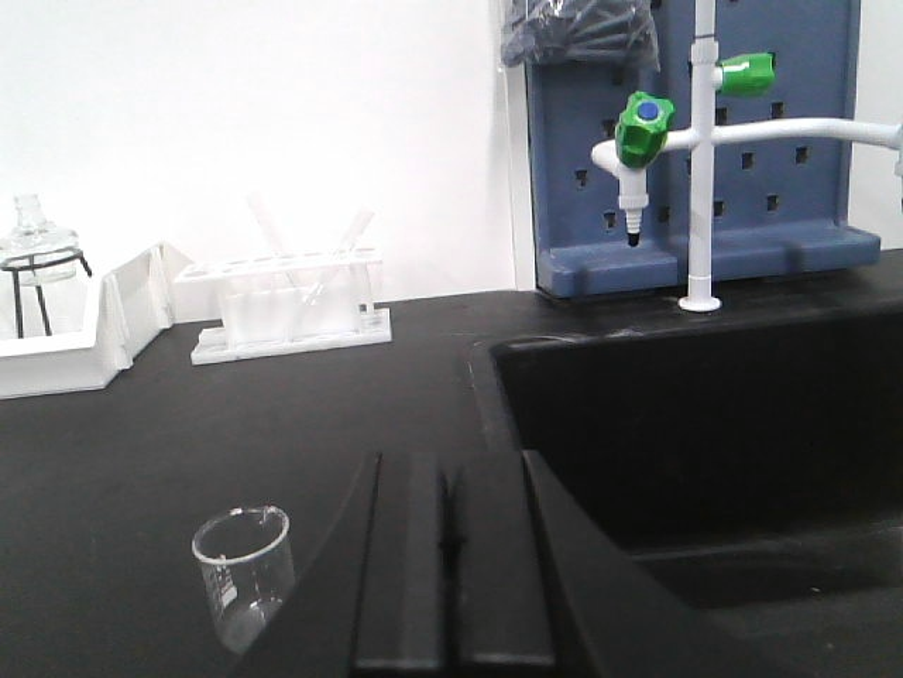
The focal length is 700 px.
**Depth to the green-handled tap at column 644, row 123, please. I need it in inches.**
21.2 in

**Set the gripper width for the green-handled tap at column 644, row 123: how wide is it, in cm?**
3.7 cm

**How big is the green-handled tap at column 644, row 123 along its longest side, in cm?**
5.6 cm

